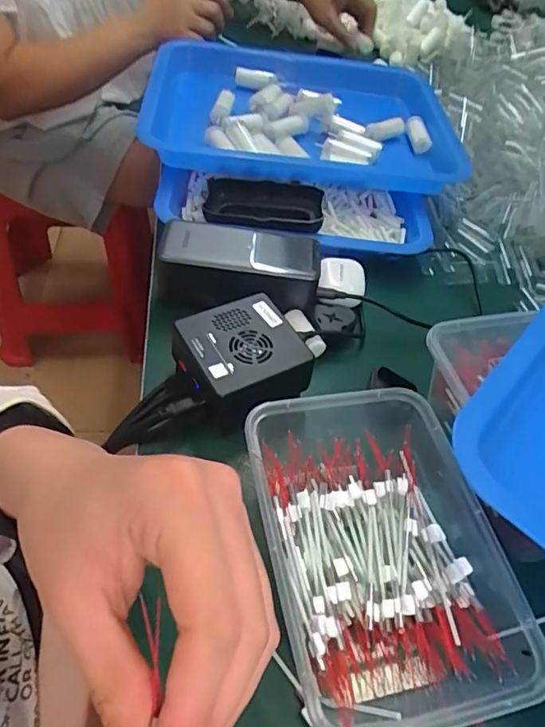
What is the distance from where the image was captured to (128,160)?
35.38 inches

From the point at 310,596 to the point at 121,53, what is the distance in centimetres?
74.5

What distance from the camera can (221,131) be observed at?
51.4 cm

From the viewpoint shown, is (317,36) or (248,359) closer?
(248,359)

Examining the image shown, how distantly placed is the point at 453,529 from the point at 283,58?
1.909 ft

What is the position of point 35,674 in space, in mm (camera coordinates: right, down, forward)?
(-189, 248, 409)

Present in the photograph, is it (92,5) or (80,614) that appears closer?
(80,614)

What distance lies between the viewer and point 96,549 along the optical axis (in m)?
0.154

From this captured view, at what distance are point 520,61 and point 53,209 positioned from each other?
0.810m

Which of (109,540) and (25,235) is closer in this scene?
(109,540)

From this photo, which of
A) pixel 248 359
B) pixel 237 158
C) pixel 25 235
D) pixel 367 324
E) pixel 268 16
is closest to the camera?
pixel 248 359

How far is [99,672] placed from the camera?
0.141 m

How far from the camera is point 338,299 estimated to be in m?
0.436

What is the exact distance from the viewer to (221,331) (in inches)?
13.99

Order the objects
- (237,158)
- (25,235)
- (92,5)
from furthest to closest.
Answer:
(25,235) > (92,5) > (237,158)

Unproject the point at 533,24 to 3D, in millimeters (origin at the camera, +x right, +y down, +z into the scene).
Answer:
(500, -649, 981)

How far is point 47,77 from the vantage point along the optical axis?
717 millimetres

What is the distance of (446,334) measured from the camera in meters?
0.364

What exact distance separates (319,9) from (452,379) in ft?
2.063

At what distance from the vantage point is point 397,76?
672 millimetres

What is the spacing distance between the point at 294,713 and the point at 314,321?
0.262 metres

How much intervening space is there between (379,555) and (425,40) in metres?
0.798

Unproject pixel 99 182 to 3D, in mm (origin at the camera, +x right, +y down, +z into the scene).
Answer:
(-287, -300, 849)
